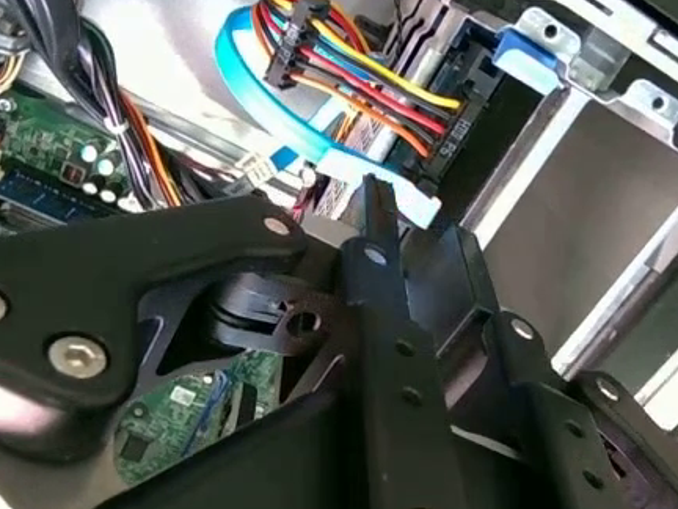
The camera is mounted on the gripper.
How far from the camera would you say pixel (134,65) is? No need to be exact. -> 31 cm.
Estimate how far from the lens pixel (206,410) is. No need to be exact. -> 38 cm.
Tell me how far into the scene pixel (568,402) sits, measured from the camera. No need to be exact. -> 10 cm.
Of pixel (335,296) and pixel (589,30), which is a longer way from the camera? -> Pixel (589,30).
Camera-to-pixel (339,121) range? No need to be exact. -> 26 cm.
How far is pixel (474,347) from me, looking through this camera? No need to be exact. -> 12 cm.
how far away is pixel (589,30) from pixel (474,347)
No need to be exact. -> 9 cm.
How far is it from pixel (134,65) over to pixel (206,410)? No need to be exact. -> 20 cm.
